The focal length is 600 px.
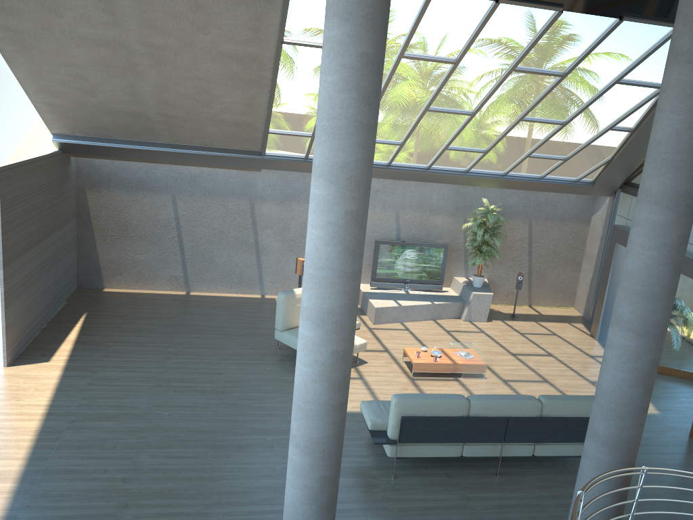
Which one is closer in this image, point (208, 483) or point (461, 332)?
point (208, 483)

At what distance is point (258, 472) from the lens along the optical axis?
652 centimetres

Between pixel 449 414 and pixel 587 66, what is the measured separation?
16.0ft

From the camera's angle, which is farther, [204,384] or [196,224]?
[196,224]

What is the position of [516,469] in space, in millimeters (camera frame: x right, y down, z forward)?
(1997, 2467, 7070)

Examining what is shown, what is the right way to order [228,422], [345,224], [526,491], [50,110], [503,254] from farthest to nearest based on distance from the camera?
[503,254]
[50,110]
[228,422]
[526,491]
[345,224]

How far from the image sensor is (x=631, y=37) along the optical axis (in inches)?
286

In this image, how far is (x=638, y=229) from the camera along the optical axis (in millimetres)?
4217

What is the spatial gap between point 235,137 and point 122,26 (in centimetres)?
311

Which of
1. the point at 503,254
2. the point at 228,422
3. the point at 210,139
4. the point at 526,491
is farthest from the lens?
the point at 503,254

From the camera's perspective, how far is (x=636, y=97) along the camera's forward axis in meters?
8.66

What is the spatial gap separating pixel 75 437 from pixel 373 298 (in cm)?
639

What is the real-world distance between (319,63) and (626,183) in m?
7.22

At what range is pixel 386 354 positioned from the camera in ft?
33.1

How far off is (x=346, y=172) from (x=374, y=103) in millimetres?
441

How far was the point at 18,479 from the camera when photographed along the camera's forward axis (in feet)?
19.7

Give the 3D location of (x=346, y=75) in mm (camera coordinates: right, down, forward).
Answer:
(2, -1066, 3469)

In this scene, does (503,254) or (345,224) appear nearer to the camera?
(345,224)

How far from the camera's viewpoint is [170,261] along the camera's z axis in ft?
39.6

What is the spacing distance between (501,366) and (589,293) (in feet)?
13.9

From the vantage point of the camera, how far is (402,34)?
285 inches

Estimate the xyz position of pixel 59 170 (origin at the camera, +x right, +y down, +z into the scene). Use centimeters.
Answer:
(-491, -152, 1026)

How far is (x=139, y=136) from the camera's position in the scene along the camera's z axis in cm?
1009
